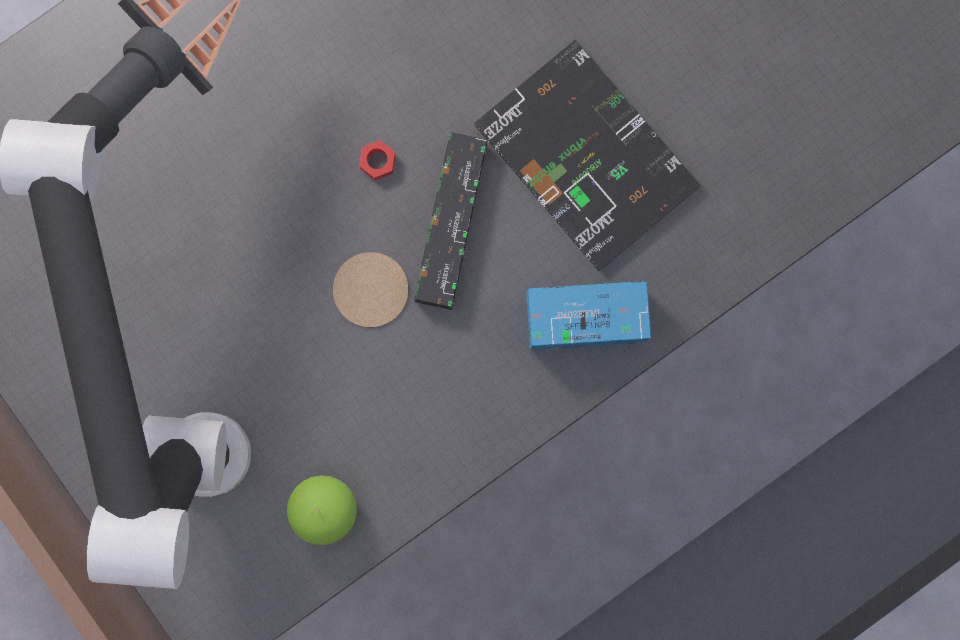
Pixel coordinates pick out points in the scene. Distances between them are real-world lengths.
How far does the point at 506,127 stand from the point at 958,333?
3.783ft

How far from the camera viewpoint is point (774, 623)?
1672 millimetres

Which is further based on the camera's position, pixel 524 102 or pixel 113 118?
pixel 524 102

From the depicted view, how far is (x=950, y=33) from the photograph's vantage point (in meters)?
1.924

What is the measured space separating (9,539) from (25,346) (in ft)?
2.953

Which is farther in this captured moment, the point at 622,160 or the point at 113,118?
the point at 622,160

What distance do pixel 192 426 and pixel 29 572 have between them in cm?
113.4

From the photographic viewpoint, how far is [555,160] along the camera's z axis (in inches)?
74.57

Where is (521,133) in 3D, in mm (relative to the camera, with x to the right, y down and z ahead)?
(48, -217, 1897)

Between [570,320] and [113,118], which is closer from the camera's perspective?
[113,118]

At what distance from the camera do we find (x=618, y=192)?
1.891 m

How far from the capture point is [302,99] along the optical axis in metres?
1.914

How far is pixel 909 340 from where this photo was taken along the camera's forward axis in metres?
2.721

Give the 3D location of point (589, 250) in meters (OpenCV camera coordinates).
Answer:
(0.126, -0.080, 1.885)

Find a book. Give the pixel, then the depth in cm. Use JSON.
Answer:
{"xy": [587, 155], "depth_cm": 189.5}

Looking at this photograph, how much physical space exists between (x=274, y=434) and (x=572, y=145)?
48.0 cm

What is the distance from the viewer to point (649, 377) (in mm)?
2714

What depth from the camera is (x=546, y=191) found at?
6.203 ft
